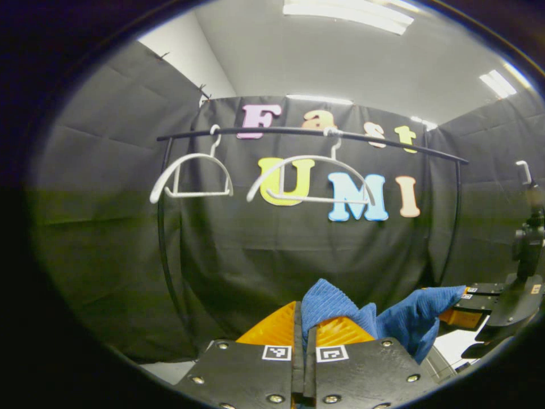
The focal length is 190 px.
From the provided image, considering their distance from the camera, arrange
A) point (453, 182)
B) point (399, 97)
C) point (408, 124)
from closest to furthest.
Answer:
point (453, 182)
point (408, 124)
point (399, 97)

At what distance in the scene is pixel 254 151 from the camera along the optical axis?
108.7cm

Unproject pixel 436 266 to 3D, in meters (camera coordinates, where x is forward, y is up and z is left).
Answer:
(0.685, -0.431, -0.955)

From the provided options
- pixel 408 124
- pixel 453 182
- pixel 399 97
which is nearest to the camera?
pixel 453 182

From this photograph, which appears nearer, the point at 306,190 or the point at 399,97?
the point at 306,190

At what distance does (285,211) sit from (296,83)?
7.935ft

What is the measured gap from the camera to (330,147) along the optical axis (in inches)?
40.97

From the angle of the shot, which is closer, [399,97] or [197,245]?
[197,245]

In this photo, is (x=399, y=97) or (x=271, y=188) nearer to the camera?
(x=271, y=188)

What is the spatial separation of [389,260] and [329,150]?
0.849 m

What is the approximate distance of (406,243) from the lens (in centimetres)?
84.6

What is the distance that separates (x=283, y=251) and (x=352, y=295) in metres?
0.503

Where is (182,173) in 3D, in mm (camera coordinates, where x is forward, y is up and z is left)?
(1065, 224, 592)

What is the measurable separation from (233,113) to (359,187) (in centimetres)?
105.5

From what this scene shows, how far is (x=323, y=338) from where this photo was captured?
0.234 ft

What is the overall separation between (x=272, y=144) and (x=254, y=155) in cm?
14.1

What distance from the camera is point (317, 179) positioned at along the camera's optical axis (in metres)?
1.005

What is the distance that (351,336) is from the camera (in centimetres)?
6.7

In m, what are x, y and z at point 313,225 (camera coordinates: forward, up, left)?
(0.917, -0.123, -0.212)

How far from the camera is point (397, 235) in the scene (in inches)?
33.73

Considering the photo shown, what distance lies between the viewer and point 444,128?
2.413 feet

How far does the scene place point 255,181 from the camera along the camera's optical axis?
1042 mm

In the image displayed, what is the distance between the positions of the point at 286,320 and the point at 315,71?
9.137 ft
